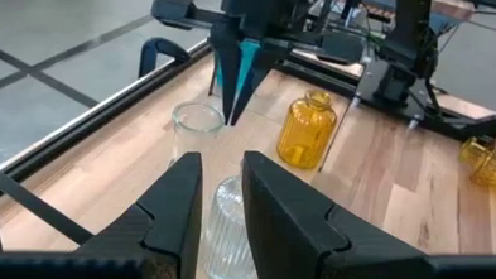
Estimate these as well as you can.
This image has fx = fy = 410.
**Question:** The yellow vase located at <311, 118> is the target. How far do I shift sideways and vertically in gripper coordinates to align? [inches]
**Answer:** Go 5.5 in right and 5.4 in down.

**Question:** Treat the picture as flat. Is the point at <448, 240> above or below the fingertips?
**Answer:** In the picture, the point at <448, 240> is below the fingertips.

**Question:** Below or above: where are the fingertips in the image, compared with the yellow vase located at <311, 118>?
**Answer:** The fingertips appear below the yellow vase located at <311, 118> in the image.

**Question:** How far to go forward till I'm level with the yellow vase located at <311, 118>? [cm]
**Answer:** I'd say 37.1 cm.

